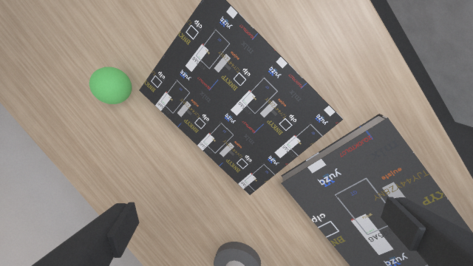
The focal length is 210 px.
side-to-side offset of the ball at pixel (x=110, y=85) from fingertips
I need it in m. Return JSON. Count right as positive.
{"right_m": -0.186}

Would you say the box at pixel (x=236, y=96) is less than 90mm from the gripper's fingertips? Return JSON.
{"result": false}

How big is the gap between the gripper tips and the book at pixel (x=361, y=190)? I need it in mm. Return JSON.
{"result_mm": 280}

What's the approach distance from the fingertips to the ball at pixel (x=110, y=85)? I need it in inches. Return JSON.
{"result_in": 9.7}

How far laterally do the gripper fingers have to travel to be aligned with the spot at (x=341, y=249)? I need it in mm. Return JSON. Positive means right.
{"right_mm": 160}

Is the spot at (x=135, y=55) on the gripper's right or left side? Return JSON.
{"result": "left"}

